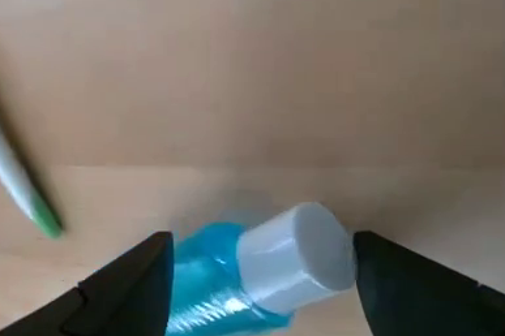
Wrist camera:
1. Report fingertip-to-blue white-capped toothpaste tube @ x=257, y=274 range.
Roughly 0.4 inches
